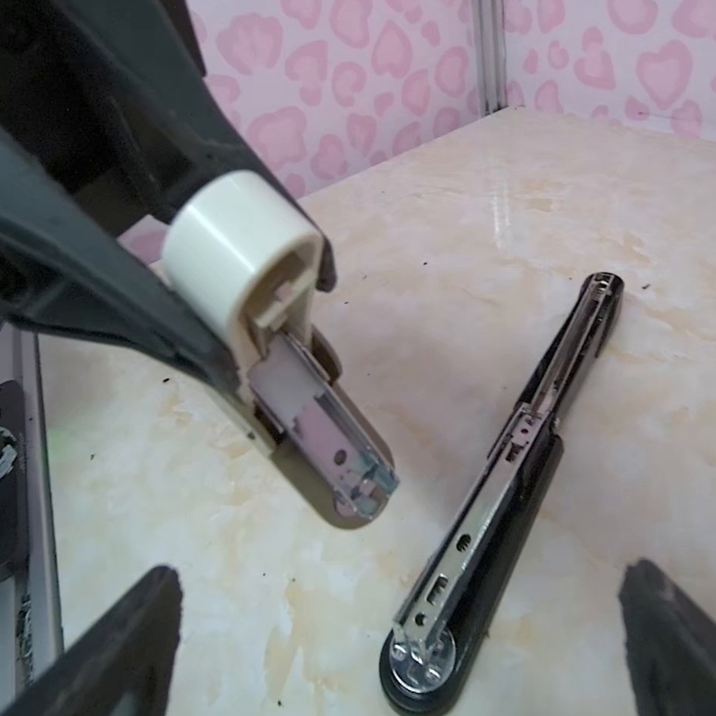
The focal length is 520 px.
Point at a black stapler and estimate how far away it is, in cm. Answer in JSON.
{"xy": [502, 473], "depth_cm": 26.5}
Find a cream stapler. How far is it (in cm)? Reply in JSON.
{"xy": [242, 235], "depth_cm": 7.7}
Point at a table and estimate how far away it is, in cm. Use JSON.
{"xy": [701, 313], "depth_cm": 37.0}
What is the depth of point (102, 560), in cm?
29.8
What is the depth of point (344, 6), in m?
0.711
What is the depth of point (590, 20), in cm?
69.5
